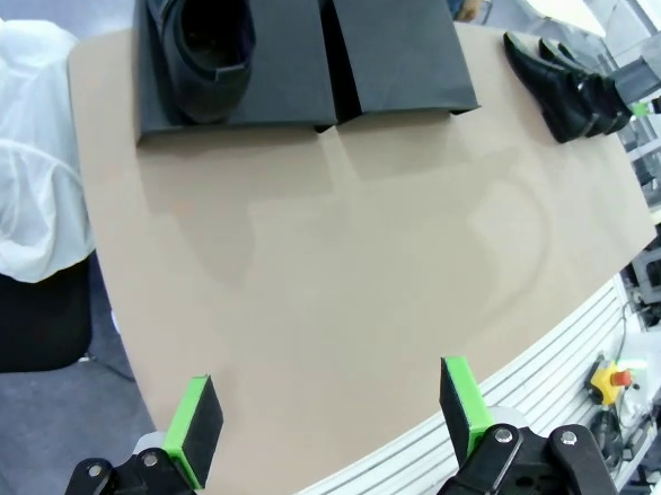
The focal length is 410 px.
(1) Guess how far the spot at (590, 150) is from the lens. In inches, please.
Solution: About 31.5 inches
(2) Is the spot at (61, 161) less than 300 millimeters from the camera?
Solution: No
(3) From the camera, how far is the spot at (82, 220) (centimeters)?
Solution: About 70.8 centimeters
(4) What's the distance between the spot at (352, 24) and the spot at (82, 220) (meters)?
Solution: About 0.614 meters
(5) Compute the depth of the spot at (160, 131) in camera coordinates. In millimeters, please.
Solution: About 376 millimeters
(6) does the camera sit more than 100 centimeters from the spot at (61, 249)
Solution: No
